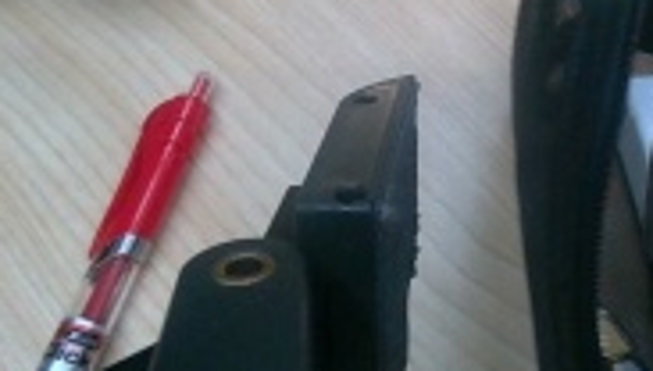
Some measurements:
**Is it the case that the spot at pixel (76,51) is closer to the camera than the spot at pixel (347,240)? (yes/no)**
No.

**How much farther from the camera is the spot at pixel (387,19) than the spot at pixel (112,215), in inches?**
1.5

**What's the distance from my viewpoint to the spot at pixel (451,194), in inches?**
8.6

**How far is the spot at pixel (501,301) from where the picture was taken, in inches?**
8.0

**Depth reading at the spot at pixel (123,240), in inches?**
8.2

